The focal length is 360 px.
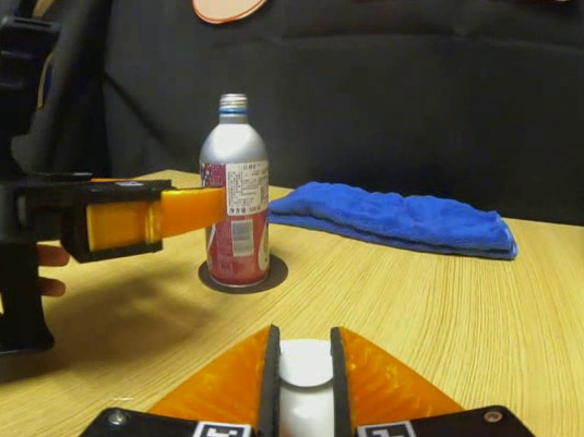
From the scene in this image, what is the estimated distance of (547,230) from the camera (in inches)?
17.56

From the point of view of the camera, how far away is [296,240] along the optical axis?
46.9 centimetres

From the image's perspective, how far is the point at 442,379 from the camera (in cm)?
20.9

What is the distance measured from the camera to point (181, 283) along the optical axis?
1.161 feet

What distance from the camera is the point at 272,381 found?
4.40 inches

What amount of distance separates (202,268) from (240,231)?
0.330ft

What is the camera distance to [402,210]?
20.12 inches

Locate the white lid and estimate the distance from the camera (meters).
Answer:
(306, 408), 0.108 meters

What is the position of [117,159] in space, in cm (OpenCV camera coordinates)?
(-54.5, -19.4, 97.7)

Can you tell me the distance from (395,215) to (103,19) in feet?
3.306

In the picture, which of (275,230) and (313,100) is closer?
(275,230)

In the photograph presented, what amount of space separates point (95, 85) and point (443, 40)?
0.916 meters

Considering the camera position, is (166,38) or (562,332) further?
(166,38)

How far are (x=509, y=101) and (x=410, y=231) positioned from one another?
0.267m

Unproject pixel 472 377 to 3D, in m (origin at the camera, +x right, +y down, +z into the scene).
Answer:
(0.127, 0.135, 0.205)

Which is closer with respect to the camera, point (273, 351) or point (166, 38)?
point (273, 351)

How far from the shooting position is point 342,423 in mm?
86

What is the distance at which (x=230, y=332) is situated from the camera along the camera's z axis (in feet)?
0.902
